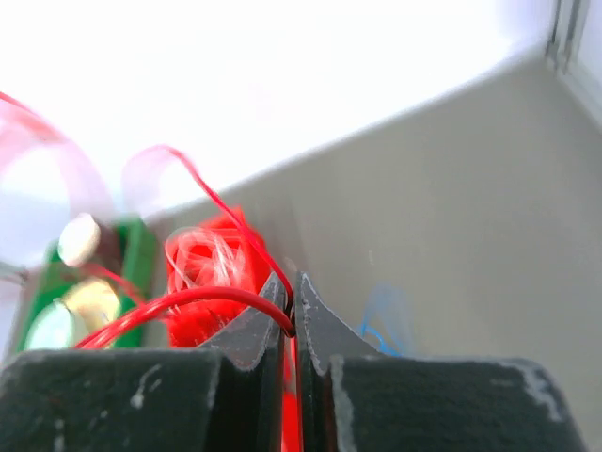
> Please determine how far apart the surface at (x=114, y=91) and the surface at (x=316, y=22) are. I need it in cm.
30.8 centimetres
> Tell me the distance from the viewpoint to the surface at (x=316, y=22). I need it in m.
0.487 metres
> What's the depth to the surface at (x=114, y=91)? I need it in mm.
536 millimetres
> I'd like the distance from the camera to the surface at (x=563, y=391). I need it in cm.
34.9 centimetres
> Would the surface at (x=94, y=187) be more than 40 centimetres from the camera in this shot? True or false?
true
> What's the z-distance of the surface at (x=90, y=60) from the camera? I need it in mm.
494 millimetres
